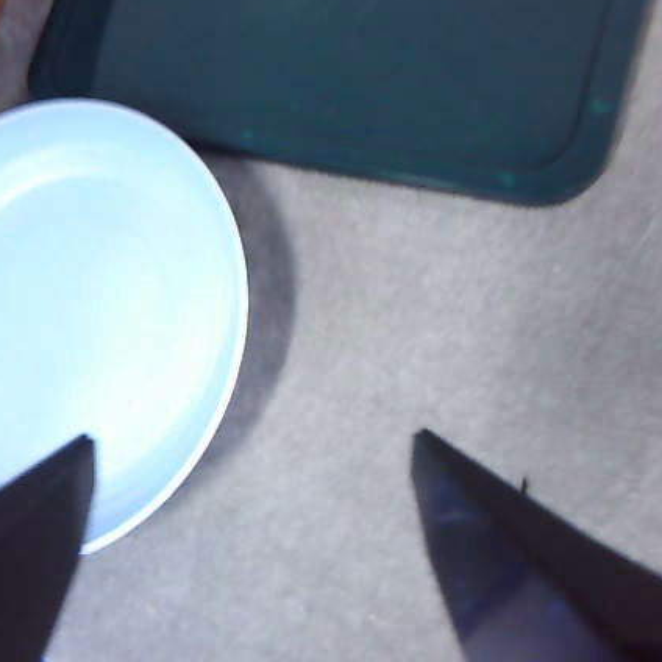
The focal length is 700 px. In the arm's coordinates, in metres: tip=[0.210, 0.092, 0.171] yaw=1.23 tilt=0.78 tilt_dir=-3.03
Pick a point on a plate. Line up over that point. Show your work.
Plate: pixel (46, 311)
Where the gripper would land: (413, 486)
Offset right in the picture ≈ -0.162 m
Offset up in the picture ≈ 0.076 m
Picture right, in the arm's axes = (cos(yaw), sin(yaw)) = (cos(1.23), sin(1.23)) = (0.334, 0.942)
Picture up, in the arm's axes = (-sin(yaw), cos(yaw)) = (-0.942, 0.334)
Move = offset right × picture right + offset up × picture up = -0.162 × (0.334, 0.942) + 0.076 × (-0.942, 0.334) = (-0.126, -0.127) m
Target = tip + move = (0.210, 0.092) + (-0.126, -0.127) = (0.084, -0.035) m
Length of the move = √((-0.126)² + (-0.127)²) = 0.179 m
Lined up before the move (within 0.02 m)? 0.179 ≥ 0.02, so no
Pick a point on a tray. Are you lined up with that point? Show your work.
Tray: pixel (367, 39)
Where the gripper would land: (413, 486)
Offset right in the picture ≈ -0.007 m
Offset up in the picture ≈ 0.180 m
Picture right, in the arm's axes = (cos(yaw), sin(yaw)) = (cos(1.23), sin(1.23)) = (0.334, 0.942)
Picture up, in the arm's axes = (-sin(yaw), cos(yaw)) = (-0.942, 0.334)
Move = offset right × picture right + offset up × picture up = -0.007 × (0.334, 0.942) + 0.180 × (-0.942, 0.334) = (-0.172, 0.054) m
Target = tip + move = (0.210, 0.092) + (-0.172, 0.054) = (0.038, 0.146) m
Length of the move = √((-0.172)² + 0.054²) = 0.180 m
Lined up (within 0.02 m)? 0.180 ≥ 0.02, so no
